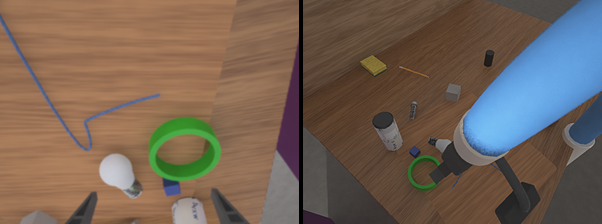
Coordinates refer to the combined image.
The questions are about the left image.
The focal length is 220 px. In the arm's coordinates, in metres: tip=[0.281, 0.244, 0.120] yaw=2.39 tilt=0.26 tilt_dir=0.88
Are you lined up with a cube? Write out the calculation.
Cube: pixel (171, 187)
Going straight down, the gripper lands at: (149, 105)
Gap right in the picture ≈ 0.027 m
Gap up in the picture ≈ -0.125 m
Picture right, in the arm's axes = (cos(yaw), sin(yaw)) = (cos(2.39), sin(2.39)) = (-0.731, 0.683)
Picture up, in the arm's axes = (-sin(yaw), cos(yaw)) = (-0.683, -0.731)
Move = gap right × picture right + gap up × picture up = 0.027 × (-0.731, 0.683) + (-0.125) × (-0.683, -0.731) = (0.066, 0.110) m
Target = tip + move = (0.281, 0.244) + (0.066, 0.110) = (0.347, 0.354) m
Length of the move = √(0.066² + 0.110²) = 0.128 m
Lined up (within 0.02 m)? 0.128 ≥ 0.02, so no
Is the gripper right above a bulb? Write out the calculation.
Bulb: pixel (120, 175)
Going straight down, the gripper lands at: (149, 105)
Gap right in the picture ≈ -0.040 m
Gap up in the picture ≈ -0.076 m
Picture right, in the arm's axes = (cos(yaw), sin(yaw)) = (cos(2.39), sin(2.39)) = (-0.731, 0.683)
Picture up, in the arm's axes = (-sin(yaw), cos(yaw)) = (-0.683, -0.731)
Move = gap right × picture right + gap up × picture up = -0.040 × (-0.731, 0.683) + (-0.076) × (-0.683, -0.731) = (0.081, 0.028) m
Target = tip + move = (0.281, 0.244) + (0.081, 0.028) = (0.362, 0.272) m
Length of the move = √(0.081² + 0.028²) = 0.086 m
Lined up (within 0.02 m)? 0.086 ≥ 0.02, so no
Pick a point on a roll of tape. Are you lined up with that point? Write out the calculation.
Roll of tape: pixel (190, 168)
Going straight down, the gripper lands at: (149, 105)
Gap right in the picture ≈ 0.055 m
Gap up in the picture ≈ -0.099 m
Picture right, in the arm's axes = (cos(yaw), sin(yaw)) = (cos(2.39), sin(2.39)) = (-0.731, 0.683)
Picture up, in the arm's axes = (-sin(yaw), cos(yaw)) = (-0.683, -0.731)
Move = gap right × picture right + gap up × picture up = 0.055 × (-0.731, 0.683) + (-0.099) × (-0.683, -0.731) = (0.027, 0.110) m
Target = tip + move = (0.281, 0.244) + (0.027, 0.110) = (0.308, 0.354) m
Length of the move = √(0.027² + 0.110²) = 0.113 m
Lined up (within 0.02 m)? 0.113 ≥ 0.02, so no
